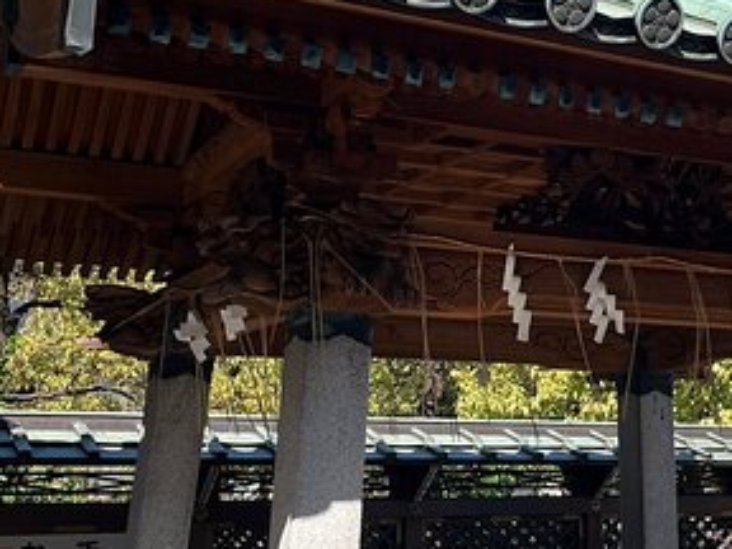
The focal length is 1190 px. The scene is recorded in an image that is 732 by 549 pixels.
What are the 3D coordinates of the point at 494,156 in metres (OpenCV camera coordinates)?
(0.67, -0.62, 6.20)

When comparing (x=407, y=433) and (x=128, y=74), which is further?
(x=407, y=433)

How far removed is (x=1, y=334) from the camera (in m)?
18.1

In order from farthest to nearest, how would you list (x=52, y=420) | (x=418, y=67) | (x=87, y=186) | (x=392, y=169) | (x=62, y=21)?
(x=52, y=420) > (x=87, y=186) > (x=392, y=169) > (x=418, y=67) > (x=62, y=21)

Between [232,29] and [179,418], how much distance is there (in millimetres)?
3221

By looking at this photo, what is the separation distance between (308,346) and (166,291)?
5.48 feet

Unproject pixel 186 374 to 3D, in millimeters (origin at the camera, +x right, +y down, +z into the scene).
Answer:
(-978, 558, 6775)

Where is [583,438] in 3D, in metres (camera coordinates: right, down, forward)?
(2.25, 1.70, 12.12)

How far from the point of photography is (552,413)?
18.5m

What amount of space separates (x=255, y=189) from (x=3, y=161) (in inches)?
61.4

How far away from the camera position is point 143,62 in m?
4.63

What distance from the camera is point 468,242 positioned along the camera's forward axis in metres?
5.48

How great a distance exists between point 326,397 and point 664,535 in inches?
168

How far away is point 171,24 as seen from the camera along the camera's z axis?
12.9 feet

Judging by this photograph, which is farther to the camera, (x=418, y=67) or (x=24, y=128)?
(x=24, y=128)

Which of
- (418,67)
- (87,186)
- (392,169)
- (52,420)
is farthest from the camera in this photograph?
(52,420)

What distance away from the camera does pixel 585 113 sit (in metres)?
4.57

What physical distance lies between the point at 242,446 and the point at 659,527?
145 inches

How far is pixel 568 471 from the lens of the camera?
11.4m

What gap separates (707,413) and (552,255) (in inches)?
485

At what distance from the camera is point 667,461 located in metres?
8.34

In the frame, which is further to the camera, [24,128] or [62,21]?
[24,128]

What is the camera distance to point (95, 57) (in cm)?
441
